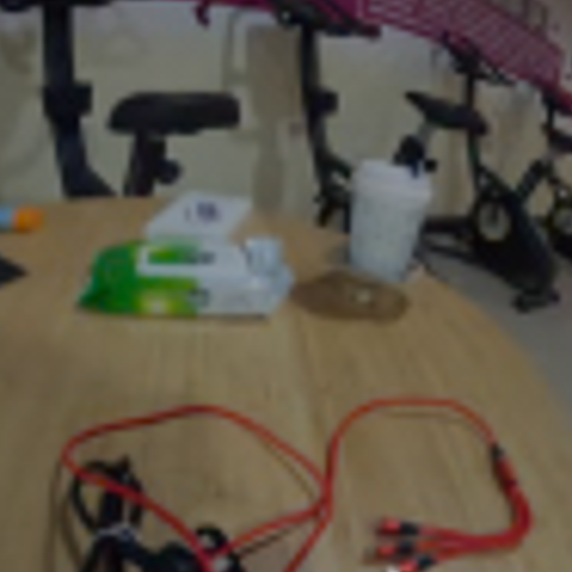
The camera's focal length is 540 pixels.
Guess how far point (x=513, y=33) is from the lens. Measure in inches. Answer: 136.6 in
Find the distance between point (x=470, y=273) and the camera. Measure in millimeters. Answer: 3292 mm
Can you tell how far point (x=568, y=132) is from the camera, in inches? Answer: 183.7 in
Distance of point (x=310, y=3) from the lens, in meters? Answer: 2.150 m
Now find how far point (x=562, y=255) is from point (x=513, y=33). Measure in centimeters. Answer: 180.0 cm
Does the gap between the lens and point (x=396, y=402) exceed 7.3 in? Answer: yes
